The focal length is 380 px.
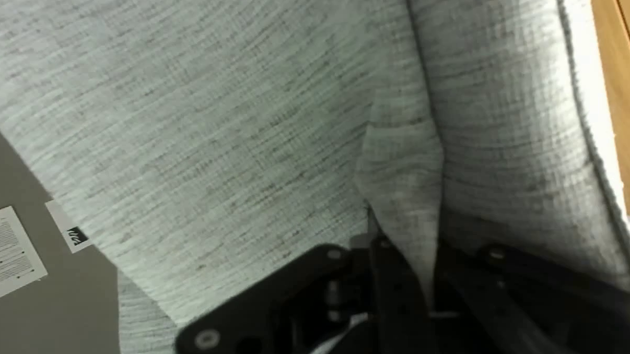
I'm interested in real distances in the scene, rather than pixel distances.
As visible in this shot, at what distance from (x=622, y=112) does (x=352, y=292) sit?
1063 mm

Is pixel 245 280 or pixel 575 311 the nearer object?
pixel 575 311

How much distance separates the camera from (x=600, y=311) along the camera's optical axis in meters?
0.096

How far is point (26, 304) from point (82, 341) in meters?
0.241

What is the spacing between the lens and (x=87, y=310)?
57.99 inches

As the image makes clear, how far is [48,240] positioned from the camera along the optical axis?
142.6 centimetres

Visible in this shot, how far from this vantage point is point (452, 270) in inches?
4.13

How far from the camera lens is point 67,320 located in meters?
1.436

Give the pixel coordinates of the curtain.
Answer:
(214, 135)

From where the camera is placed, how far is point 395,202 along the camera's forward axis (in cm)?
13.2

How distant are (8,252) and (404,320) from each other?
5.556ft

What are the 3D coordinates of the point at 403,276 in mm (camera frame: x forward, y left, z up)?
(102, -23, -26)

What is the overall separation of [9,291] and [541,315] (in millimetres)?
1714

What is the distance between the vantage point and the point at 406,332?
8.0 cm

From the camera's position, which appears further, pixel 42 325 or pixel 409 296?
pixel 42 325

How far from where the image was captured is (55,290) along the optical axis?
142.5cm

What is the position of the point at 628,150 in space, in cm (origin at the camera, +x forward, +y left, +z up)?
(92.7, -75.9, 6.4)

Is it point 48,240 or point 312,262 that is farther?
point 48,240
